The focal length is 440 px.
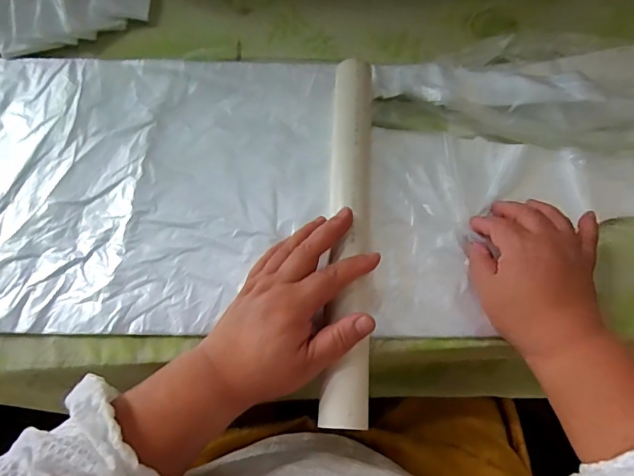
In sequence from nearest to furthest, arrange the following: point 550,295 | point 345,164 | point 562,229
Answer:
point 550,295, point 562,229, point 345,164

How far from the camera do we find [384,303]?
1.336 ft

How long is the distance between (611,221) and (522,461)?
260 mm

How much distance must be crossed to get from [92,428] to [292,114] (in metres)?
0.351

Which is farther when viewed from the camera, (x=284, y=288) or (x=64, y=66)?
(x=64, y=66)

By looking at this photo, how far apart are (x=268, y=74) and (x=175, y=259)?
0.784ft

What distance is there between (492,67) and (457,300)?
0.941ft

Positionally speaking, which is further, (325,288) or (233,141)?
(233,141)

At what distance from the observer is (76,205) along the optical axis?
448mm

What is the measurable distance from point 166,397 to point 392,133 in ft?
1.105

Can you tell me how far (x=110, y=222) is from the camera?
1.443 feet

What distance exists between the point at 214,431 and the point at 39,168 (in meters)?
0.331

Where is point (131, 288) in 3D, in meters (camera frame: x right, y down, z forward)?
(-0.173, 0.047, 0.413)

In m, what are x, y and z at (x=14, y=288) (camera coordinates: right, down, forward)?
(-0.280, 0.047, 0.410)

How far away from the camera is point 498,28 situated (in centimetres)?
54.0

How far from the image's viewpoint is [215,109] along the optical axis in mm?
493

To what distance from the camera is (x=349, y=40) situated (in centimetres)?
54.3

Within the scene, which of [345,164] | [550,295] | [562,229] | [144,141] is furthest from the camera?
[144,141]

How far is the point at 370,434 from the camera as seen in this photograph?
0.462m

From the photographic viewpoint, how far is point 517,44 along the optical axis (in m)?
0.507

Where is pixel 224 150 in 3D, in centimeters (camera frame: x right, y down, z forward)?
(-9.9, -9.3, 47.5)

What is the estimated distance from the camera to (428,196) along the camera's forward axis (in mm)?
445

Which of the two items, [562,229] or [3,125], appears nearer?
[562,229]
